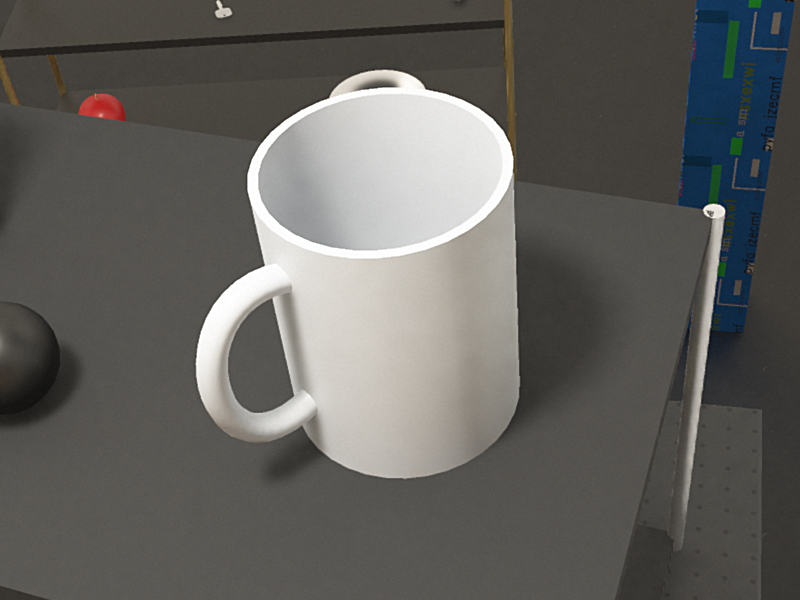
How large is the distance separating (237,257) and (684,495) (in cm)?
28.2

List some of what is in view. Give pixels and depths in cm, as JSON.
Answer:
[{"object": "mug", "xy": [381, 320], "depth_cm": 38.6}]

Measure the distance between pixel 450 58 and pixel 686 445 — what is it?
214.0 centimetres

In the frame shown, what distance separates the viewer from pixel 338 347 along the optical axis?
400 millimetres

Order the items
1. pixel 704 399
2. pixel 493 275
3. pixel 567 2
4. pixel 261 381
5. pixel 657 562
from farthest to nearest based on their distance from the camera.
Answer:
pixel 567 2 > pixel 704 399 > pixel 657 562 > pixel 261 381 > pixel 493 275

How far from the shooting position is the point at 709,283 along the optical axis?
1.808 feet

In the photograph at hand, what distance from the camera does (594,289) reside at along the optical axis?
0.501 m

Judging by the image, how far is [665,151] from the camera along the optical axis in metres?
2.408

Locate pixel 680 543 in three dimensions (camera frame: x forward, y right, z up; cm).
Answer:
(69.5, 15.5, -13.5)

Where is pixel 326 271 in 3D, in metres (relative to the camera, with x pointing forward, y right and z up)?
(0.376, -0.022, 0.009)

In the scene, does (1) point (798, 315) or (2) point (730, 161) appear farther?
(1) point (798, 315)

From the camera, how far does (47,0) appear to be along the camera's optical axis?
5.943ft

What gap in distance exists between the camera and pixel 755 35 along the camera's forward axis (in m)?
1.664

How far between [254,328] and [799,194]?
6.441 feet

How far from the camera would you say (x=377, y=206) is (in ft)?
1.508

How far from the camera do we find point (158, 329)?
506 mm

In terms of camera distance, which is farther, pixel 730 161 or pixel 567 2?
pixel 567 2

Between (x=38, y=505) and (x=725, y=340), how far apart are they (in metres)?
1.738
